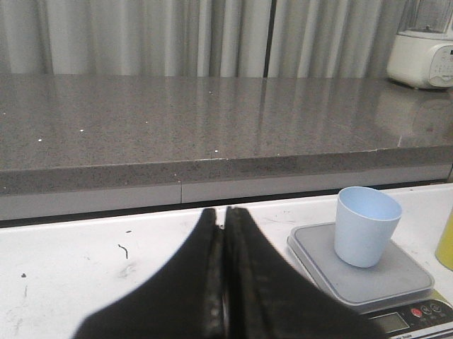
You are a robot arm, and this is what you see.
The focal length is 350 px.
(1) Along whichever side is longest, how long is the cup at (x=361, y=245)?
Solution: Somewhere around 4.0 inches.
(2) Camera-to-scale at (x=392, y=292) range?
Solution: About 16.3 inches.
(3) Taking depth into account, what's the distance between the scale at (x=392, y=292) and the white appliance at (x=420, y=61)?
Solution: approx 37.2 inches
